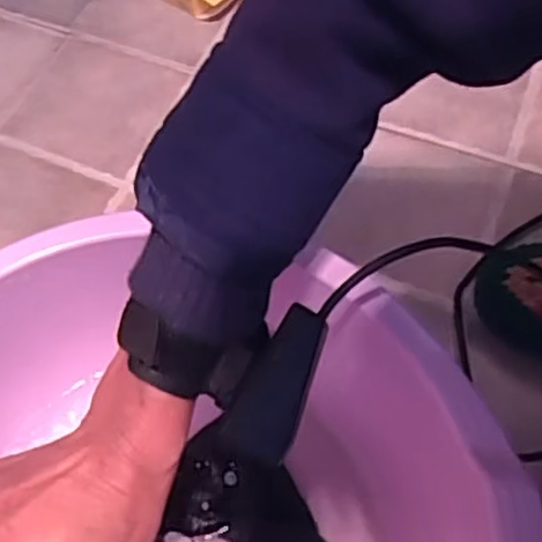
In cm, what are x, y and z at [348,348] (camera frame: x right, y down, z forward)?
(4.7, 4.6, 47.5)

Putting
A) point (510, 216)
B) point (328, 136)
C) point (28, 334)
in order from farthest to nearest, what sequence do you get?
point (510, 216)
point (28, 334)
point (328, 136)

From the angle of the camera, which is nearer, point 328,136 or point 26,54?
point 328,136

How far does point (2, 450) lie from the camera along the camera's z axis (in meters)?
0.51

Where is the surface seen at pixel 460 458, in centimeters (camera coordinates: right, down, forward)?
(9.1, 8.9, 38.2)

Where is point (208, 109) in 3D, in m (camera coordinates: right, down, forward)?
(-0.026, -0.068, 0.300)

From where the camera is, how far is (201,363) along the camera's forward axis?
326mm

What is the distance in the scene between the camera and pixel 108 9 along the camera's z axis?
72.2 centimetres

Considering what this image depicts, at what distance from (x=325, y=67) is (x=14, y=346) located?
0.30 meters

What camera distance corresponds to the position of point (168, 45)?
0.70 meters

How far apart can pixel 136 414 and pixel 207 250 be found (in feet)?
0.27

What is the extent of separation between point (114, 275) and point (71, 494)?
0.18 m

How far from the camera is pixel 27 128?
2.127 feet

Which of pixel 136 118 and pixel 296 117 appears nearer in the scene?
pixel 296 117

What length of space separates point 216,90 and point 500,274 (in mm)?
322

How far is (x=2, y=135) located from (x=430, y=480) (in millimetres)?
459

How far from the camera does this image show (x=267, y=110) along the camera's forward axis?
0.916ft

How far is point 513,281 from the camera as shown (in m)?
0.54

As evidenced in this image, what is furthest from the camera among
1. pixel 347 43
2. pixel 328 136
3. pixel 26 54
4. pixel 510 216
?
pixel 26 54

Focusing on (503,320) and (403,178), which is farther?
(403,178)

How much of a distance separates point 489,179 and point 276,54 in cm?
40.0

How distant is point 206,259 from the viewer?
307mm

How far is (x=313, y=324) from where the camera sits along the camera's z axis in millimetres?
347
